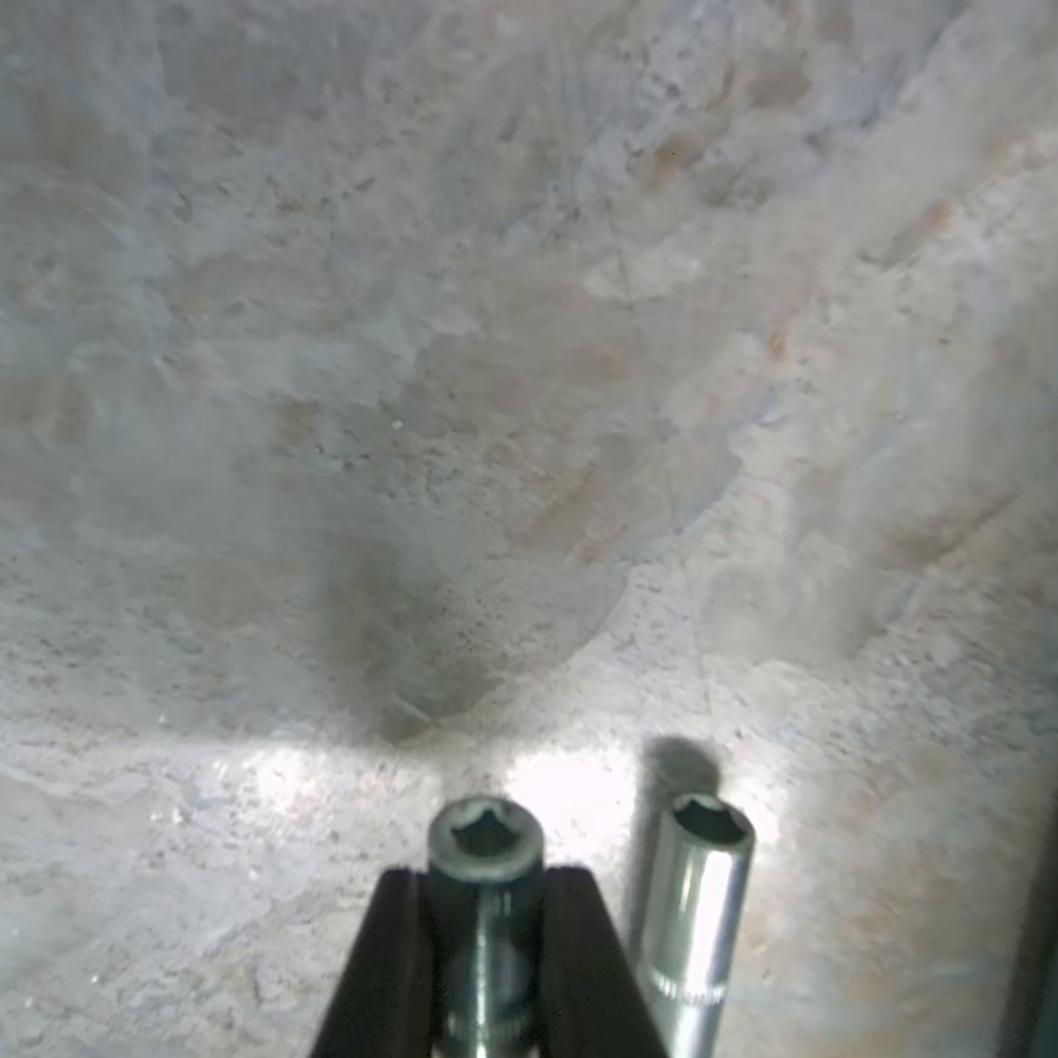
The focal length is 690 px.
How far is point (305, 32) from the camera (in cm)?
9.6
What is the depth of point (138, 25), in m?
0.095
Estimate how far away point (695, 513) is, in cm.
11.0
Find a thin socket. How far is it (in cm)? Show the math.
Pixel: (705, 845)
Edges: (642, 935), (733, 952)
Size in the image = sqrt((733 - 642)**2 + (952 - 935)**2) = 93 px
Physical size ~ 1.4 cm
Depth = focal length * physical size / size in the image = 690 * 1.4 / 93 = 10.4 cm
